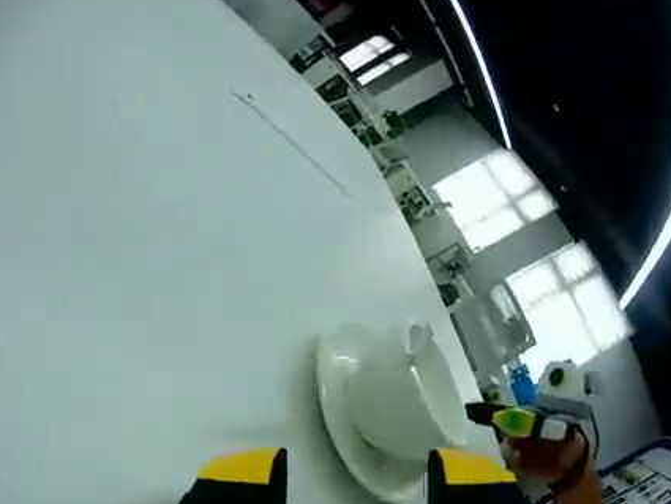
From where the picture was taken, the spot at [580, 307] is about 11.7 ft away.
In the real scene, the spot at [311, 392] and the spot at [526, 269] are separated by 15.8 ft, point to point.
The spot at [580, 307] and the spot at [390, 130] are 11.2 ft apart.
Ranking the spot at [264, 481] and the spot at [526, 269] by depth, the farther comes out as the spot at [526, 269].
